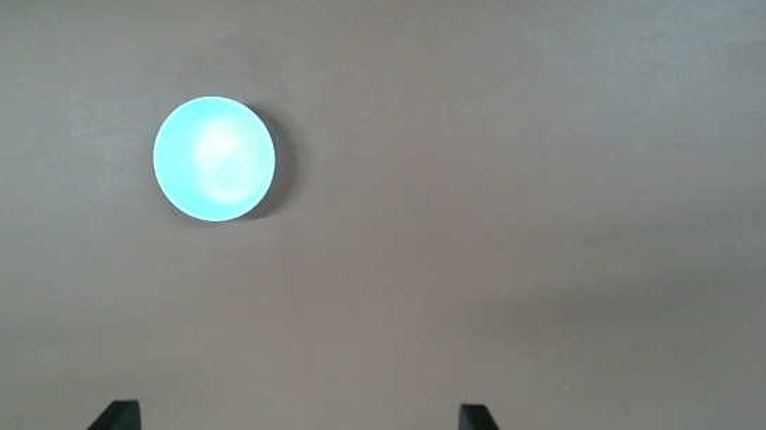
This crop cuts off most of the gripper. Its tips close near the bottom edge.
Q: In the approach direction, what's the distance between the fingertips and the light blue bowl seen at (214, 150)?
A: About 41.0 centimetres along the axis.
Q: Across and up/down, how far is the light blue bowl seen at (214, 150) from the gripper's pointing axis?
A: Go 11.5 centimetres left and 8.4 centimetres up.
